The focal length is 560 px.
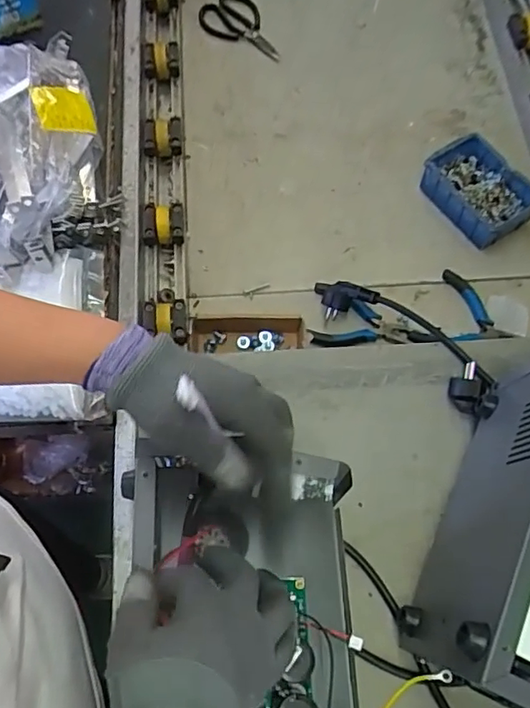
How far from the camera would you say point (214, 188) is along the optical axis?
811 millimetres

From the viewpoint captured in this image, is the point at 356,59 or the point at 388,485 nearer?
the point at 388,485

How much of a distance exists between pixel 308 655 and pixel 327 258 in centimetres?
51.5

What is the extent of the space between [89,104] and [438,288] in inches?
19.61

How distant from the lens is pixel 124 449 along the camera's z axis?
57.9 cm

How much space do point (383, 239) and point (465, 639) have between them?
0.54 m

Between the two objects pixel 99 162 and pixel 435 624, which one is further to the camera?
pixel 99 162

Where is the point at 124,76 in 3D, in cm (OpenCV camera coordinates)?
(-19.5, -38.1, 78.5)

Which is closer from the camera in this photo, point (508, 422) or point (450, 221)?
point (508, 422)

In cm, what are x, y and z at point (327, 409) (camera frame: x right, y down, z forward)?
(6.8, 6.1, 61.1)

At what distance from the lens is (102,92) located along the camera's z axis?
79.6cm

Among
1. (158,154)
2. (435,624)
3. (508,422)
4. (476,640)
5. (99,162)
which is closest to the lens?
(476,640)

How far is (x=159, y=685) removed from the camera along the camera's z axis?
0.28 meters

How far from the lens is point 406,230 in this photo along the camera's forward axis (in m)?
0.79

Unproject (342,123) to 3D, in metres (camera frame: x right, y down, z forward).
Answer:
(0.115, -0.345, 0.870)

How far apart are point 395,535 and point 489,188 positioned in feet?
1.63

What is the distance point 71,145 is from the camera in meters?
0.68

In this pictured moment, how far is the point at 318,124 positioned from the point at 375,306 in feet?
1.08

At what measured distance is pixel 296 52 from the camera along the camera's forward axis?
0.92 metres

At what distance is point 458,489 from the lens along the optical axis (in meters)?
0.57

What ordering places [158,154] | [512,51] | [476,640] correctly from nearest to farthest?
[476,640]
[158,154]
[512,51]

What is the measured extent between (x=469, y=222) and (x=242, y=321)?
336mm

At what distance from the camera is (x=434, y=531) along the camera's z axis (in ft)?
1.84
